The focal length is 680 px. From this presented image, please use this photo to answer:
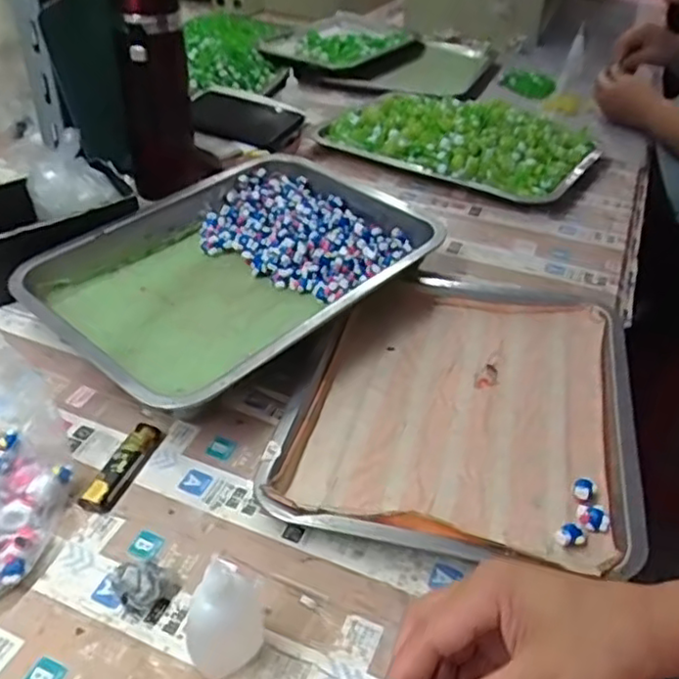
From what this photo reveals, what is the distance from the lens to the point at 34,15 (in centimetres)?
60.6

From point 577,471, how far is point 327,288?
270 mm

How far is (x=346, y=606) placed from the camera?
42.3 centimetres

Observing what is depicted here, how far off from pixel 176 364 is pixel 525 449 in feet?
0.949

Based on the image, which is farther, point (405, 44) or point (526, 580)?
point (405, 44)

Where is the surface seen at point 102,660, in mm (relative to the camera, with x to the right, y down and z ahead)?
(-137, 186, 391)

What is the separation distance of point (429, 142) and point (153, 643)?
0.589 meters

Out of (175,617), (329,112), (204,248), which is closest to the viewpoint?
(175,617)

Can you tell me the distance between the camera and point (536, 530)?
0.457 metres

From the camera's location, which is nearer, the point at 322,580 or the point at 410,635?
the point at 410,635

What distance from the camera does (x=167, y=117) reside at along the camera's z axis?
2.332ft

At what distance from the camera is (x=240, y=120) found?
793 millimetres

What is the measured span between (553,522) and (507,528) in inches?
1.21

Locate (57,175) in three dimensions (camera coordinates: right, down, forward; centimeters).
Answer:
(-25.7, -14.9, 61.7)

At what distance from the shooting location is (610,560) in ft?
1.369

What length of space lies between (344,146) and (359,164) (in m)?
0.045

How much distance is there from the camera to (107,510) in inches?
18.56

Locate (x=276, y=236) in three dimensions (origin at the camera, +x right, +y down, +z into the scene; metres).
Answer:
(-0.062, -0.101, 0.665)

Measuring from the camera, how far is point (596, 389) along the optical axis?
1.792ft

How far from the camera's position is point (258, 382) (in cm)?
56.6

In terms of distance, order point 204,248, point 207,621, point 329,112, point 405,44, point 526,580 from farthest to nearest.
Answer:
point 405,44 → point 329,112 → point 204,248 → point 207,621 → point 526,580

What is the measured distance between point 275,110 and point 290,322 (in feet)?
1.020

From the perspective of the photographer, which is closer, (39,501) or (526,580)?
(526,580)
